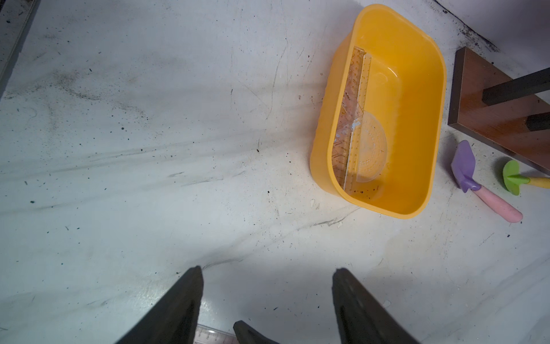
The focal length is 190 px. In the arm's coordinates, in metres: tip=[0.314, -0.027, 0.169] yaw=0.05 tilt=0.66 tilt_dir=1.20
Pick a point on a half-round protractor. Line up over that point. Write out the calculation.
Half-round protractor: at (372, 149)
Spot straight below the gripper: (233, 228)
Offset right in the image ≈ 0.217 m
Offset up in the image ≈ 0.106 m
Image right, in the arm's axes = (cos(yaw), sin(yaw)) = (cos(0.05), sin(0.05)) = (0.999, 0.050)
Image up, in the arm's axes = (-sin(yaw), cos(yaw)) = (-0.050, 0.999)
Move = offset right × image right + offset up × image up = 0.217 × (0.999, 0.050) + 0.106 × (-0.050, 0.999) = (0.211, 0.117) m
Goal = tip + move = (0.314, -0.027) + (0.211, 0.117) = (0.525, 0.090) m
Length of the move = √(0.211² + 0.117²) = 0.241 m
Lined up already (within 0.02 m)? 0.241 ≥ 0.02, so no
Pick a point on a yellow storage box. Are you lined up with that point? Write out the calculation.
Yellow storage box: at (324, 161)
Spot straight below the gripper: (233, 228)
Offset right in the image ≈ 0.094 m
Offset up in the image ≈ 0.074 m
Image right, in the arm's axes = (cos(yaw), sin(yaw)) = (cos(0.05), sin(0.05)) = (0.999, 0.050)
Image up, in the arm's axes = (-sin(yaw), cos(yaw)) = (-0.050, 0.999)
Move = offset right × image right + offset up × image up = 0.094 × (0.999, 0.050) + 0.074 × (-0.050, 0.999) = (0.090, 0.079) m
Goal = tip + move = (0.314, -0.027) + (0.090, 0.079) = (0.404, 0.052) m
Length of the move = √(0.090² + 0.079²) = 0.120 m
Lined up (within 0.02 m)? 0.120 ≥ 0.02, so no
